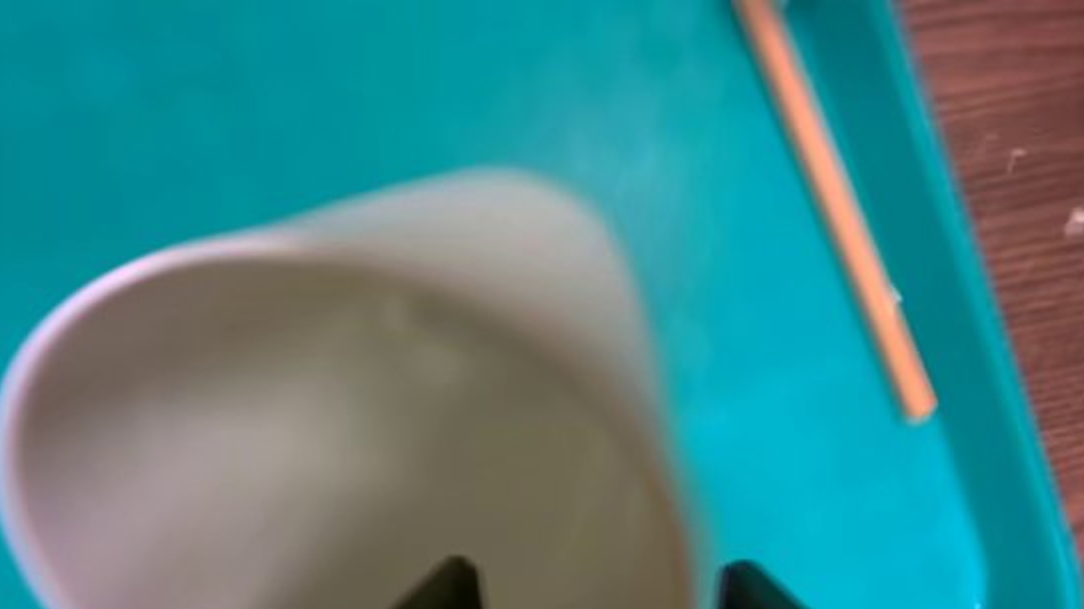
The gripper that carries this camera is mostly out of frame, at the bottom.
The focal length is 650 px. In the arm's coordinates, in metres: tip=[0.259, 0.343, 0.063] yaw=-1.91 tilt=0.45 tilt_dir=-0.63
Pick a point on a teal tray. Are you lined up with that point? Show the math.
Teal tray: at (174, 120)
Where the gripper would land: (563, 501)
Offset right in the picture ≈ -0.089 m
Offset up in the picture ≈ 0.088 m
Picture right, in the arm's axes = (cos(yaw), sin(yaw)) = (cos(-1.91), sin(-1.91)) = (-0.333, -0.943)
Picture up, in the arm's axes = (-sin(yaw), cos(yaw)) = (0.943, -0.333)
Move = offset right × picture right + offset up × picture up = -0.089 × (-0.333, -0.943) + 0.088 × (0.943, -0.333) = (0.113, 0.055) m
New position = tip + move = (0.259, 0.343) + (0.113, 0.055) = (0.372, 0.398) m
Length of the move = √(0.113² + 0.055²) = 0.126 m
Lined up (within 0.02 m)? 0.126 ≥ 0.02, so no
